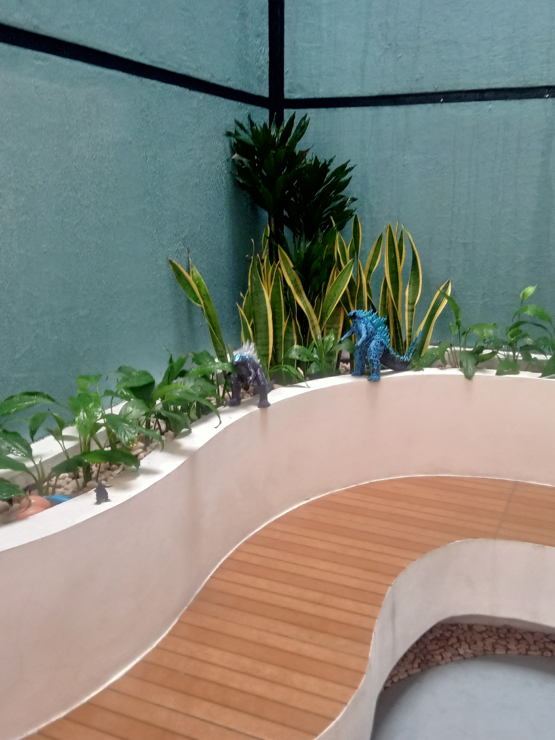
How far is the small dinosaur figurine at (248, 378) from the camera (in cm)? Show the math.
Endpoints: (244, 344), (240, 403)
Physical size ≈ 17.4 cm
Size in the image = √((244 − 240)² + (403 − 344)²) = 59 px
Focal length ≈ 800 px
Depth = focal length × physical size ÷ size in the image = 800 × 17.4 ÷ 59 = 235.9 cm
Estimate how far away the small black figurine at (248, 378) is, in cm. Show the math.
Endpoints: (243, 344), (240, 403)
Physical size ≈ 17.2 cm
Size in the image = √((243 − 240)² + (403 − 344)²) = 59 px
Depth = focal length × physical size ÷ size in the image = 800 × 17.2 ÷ 59 = 233.2 cm
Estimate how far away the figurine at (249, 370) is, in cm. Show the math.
Endpoints: (243, 344), (239, 403)
Physical size ≈ 17.2 cm
Size in the image = √((243 − 239)² + (403 − 344)²) = 59 px
Depth = focal length × physical size ÷ size in the image = 800 × 17.2 ÷ 59 = 233.2 cm
